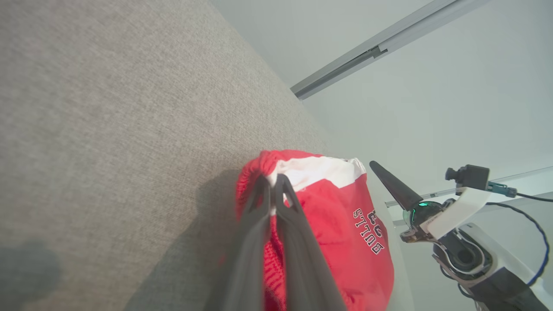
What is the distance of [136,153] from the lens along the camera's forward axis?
3.93 inches

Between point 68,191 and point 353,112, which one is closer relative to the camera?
point 68,191

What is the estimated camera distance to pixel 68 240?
71 mm

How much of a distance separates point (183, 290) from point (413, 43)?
656 millimetres

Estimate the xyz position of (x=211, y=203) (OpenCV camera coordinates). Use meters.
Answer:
(-0.038, 0.023, 0.126)

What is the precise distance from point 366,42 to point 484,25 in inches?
10.44

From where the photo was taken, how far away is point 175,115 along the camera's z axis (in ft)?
0.411

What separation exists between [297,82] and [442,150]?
65.6 centimetres

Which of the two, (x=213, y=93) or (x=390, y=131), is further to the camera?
(x=390, y=131)

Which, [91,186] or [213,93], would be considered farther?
[213,93]

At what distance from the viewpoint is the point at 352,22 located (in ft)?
1.507

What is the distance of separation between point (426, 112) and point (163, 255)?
2.719 ft

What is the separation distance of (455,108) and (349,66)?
40.0 centimetres

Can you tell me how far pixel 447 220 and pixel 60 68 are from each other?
1.088ft

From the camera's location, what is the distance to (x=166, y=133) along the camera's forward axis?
117 mm

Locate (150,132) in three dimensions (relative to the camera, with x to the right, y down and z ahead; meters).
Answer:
(-0.064, -0.016, 0.109)

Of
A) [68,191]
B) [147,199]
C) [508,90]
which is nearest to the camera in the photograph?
[68,191]

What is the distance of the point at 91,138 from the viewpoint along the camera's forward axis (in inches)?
3.41

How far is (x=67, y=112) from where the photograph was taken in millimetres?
82

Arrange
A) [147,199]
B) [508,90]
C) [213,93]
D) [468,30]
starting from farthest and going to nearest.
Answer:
[508,90], [468,30], [213,93], [147,199]

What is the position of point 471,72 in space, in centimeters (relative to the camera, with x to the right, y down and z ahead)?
(53.4, -25.1, 55.5)

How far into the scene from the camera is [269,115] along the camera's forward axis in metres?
0.227

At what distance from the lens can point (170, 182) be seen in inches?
4.29
